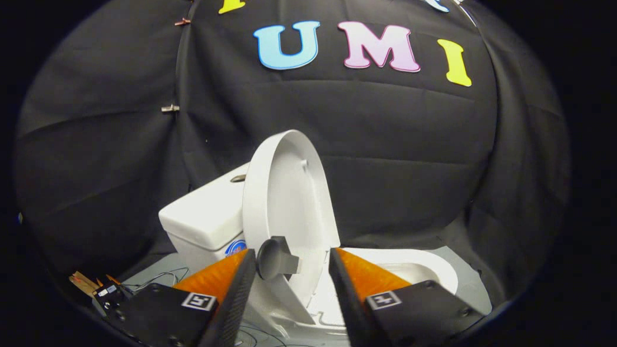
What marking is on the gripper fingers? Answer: Small black-and-white square tags
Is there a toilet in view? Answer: Yes, a white one.
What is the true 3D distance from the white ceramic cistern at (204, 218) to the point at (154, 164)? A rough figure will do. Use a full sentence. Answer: Measured point to point, the white ceramic cistern at (204, 218) and the point at (154, 164) are 84 centimetres apart.
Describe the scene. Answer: A white toilet with a raised lid or seat stands in front of dark fabric drapes. Colourful letters are attached to the fabric above it, and clips hold the cloth on the left. The black and orange fingers of a gripper reach in from the bottom.
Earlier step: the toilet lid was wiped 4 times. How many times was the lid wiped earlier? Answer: The lid was wiped 4 times.
